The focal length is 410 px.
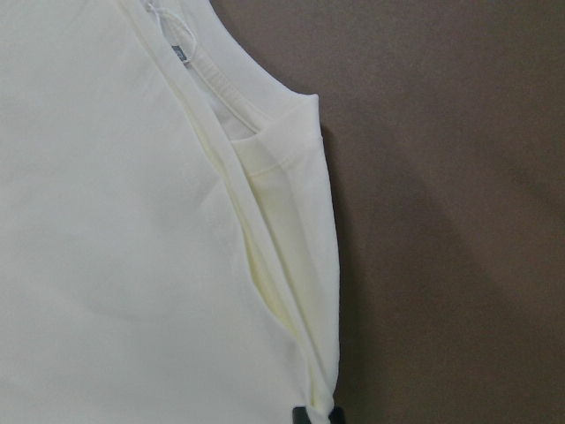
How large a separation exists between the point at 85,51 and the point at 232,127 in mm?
124

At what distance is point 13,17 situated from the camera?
0.296m

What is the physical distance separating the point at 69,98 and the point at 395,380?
0.841ft

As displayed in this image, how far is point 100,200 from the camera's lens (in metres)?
0.250

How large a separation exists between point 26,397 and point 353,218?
231 mm

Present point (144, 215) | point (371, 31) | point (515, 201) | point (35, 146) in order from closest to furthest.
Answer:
point (515, 201) < point (371, 31) < point (144, 215) < point (35, 146)

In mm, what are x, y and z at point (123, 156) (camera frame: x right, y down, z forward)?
(-97, -33, 248)

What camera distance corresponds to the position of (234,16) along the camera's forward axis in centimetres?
23.6

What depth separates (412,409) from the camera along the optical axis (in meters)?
0.186

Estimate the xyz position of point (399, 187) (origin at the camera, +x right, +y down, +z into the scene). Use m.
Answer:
(0.056, -0.011, 0.198)

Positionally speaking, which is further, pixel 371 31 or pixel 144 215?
pixel 144 215

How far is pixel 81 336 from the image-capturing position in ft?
0.804

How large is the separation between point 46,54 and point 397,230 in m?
0.260

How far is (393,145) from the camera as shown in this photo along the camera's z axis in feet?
0.659

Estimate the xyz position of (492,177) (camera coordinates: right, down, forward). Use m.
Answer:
(0.095, -0.015, 0.186)

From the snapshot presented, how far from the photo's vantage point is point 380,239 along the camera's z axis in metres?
0.198

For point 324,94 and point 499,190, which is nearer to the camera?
point 499,190

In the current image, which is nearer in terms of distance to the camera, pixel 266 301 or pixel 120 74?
pixel 266 301

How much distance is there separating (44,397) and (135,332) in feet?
0.254

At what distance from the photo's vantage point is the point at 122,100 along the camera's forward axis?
0.251 meters

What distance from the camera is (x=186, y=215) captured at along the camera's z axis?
23.0 cm

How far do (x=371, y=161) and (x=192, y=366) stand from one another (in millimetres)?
143

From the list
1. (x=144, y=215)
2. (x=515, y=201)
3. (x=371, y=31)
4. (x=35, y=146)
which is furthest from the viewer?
(x=35, y=146)
